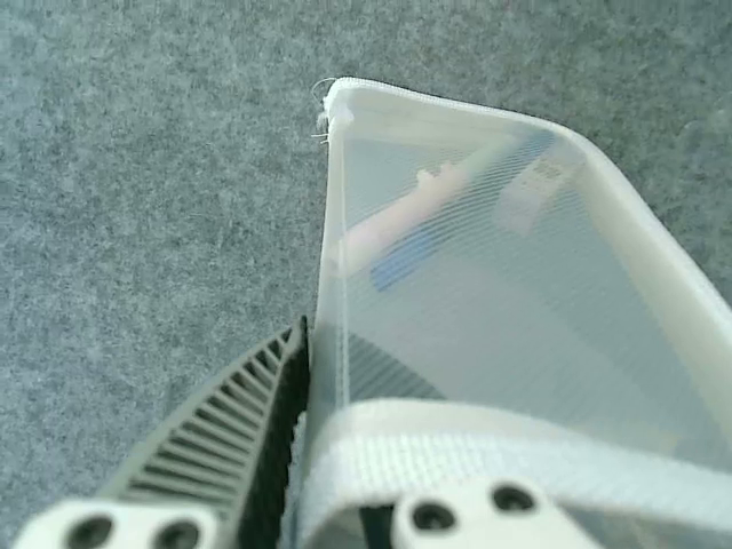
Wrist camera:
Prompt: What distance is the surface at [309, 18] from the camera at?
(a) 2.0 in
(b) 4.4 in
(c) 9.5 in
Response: (c) 9.5 in

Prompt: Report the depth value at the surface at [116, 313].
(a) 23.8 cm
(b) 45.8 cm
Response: (a) 23.8 cm

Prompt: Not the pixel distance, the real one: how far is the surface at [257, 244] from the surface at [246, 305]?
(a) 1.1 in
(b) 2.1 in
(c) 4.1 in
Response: (a) 1.1 in

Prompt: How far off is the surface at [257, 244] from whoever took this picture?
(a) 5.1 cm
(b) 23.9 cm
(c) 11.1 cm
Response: (b) 23.9 cm

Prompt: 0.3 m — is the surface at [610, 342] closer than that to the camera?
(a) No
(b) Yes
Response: (b) Yes

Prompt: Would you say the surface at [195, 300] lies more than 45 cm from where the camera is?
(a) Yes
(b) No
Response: (b) No

